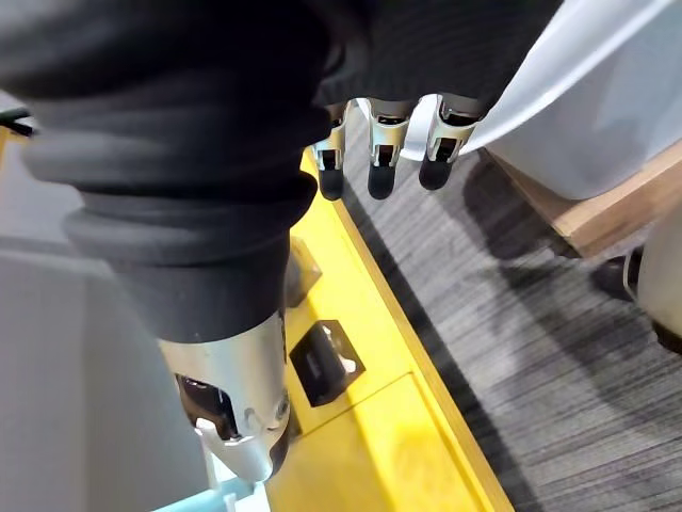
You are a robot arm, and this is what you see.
(1) What's the range from the camera to the spot at pixel (192, 306)?
A. 0.093 m B. 0.058 m
Solution: B.
(2) In this picture, how far from the camera is the spot at pixel (524, 396)?
A. 0.310 m B. 0.558 m
Solution: B.
(3) The spot at pixel (571, 322) is how far from the camera?
A. 0.983 m B. 0.527 m
Solution: B.
(4) What's the camera's distance to the spot at pixel (443, 388)?
A. 0.309 m B. 0.766 m C. 0.486 m D. 0.196 m
Solution: C.
(5) how far is it the spot at pixel (524, 396) to the spot at pixel (571, 322)
A. 0.099 m B. 0.066 m C. 0.148 m
Solution: C.
(6) How far off is the spot at pixel (270, 265) from whoever took this picture?
A. 0.062 m B. 0.028 m
Solution: A.
